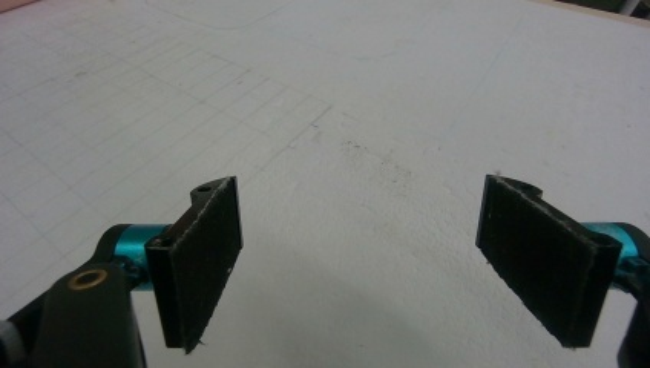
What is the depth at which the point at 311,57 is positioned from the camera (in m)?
0.270

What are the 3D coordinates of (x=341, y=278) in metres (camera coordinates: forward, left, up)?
(0.149, -0.007, -0.042)

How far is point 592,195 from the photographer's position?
178mm

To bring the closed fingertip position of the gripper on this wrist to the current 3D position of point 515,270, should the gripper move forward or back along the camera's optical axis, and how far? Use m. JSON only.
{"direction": "back", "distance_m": 0.026}

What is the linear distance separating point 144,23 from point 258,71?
14.5cm

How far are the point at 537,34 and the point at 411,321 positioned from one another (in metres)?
0.289

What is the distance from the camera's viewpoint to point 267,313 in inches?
5.48

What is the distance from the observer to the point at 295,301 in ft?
0.467

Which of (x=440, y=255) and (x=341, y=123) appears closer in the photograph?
(x=440, y=255)

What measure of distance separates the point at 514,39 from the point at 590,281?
289 millimetres

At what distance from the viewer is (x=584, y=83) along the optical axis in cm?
24.5

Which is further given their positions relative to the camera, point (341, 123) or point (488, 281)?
point (341, 123)

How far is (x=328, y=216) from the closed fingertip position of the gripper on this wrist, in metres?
0.059

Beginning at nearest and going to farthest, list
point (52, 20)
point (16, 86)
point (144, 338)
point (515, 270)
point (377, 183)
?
point (515, 270) < point (144, 338) < point (377, 183) < point (16, 86) < point (52, 20)

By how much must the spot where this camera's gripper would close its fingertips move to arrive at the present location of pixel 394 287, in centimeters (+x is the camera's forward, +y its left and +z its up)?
(3.4, -2.2, -3.9)

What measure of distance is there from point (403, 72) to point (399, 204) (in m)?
0.127

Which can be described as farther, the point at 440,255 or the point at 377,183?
the point at 377,183

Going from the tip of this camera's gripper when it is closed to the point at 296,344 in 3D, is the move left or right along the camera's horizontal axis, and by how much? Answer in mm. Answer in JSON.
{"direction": "left", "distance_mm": 20}

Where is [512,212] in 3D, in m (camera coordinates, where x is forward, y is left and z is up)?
(0.086, -0.049, -0.007)

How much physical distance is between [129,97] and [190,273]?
214 millimetres

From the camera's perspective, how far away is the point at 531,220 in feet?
0.259

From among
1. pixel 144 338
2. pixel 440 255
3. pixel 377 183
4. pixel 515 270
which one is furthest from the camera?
pixel 377 183

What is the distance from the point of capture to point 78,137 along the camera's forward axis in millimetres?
210

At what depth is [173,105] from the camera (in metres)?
0.231

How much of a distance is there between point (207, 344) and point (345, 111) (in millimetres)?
158

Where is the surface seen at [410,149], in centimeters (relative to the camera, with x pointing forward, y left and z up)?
(20.1, -5.2, 2.1)

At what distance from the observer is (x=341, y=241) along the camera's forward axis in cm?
16.1
